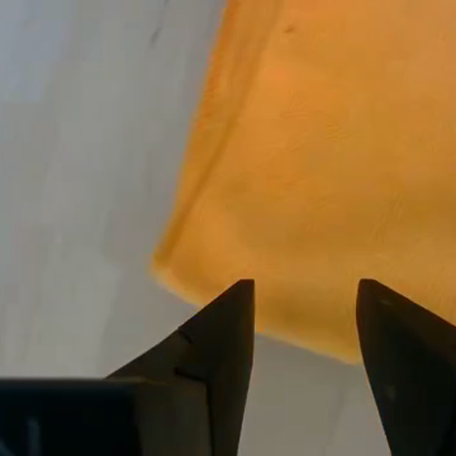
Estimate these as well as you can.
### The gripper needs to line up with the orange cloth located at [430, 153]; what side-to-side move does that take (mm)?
Right 45 mm

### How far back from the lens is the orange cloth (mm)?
About 139 mm

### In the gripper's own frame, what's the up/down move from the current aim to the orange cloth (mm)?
Up 33 mm

